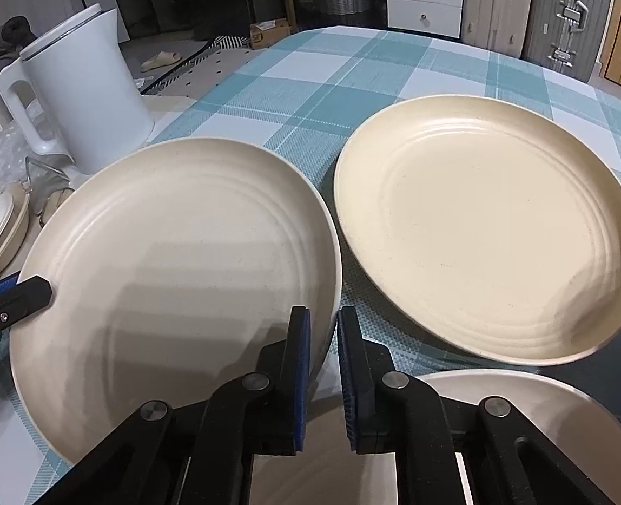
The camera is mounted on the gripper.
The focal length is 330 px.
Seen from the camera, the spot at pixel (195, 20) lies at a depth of one hundred seventy-five centimetres.
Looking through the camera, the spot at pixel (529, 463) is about five centimetres away.
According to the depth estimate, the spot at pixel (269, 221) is eighteen centimetres from the camera.
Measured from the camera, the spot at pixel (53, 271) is seventeen centimetres away.
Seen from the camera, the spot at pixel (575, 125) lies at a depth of twenty-four centimetres.
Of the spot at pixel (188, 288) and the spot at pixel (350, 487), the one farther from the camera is the spot at pixel (188, 288).
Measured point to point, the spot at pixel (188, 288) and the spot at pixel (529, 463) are seventeen centimetres apart.
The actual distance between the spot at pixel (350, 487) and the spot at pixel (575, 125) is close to thirty-six centimetres.
